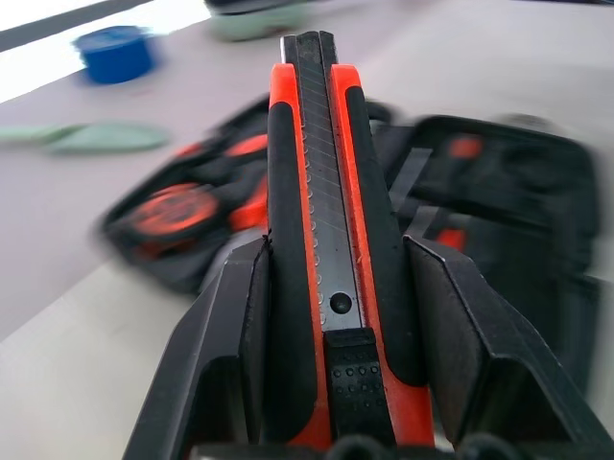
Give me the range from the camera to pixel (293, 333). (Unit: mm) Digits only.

77

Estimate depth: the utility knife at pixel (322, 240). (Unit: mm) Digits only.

90

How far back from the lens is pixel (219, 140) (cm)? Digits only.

32.4

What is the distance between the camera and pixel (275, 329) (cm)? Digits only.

7.8

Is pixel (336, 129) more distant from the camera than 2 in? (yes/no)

Yes

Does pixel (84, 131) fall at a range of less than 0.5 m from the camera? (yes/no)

Yes

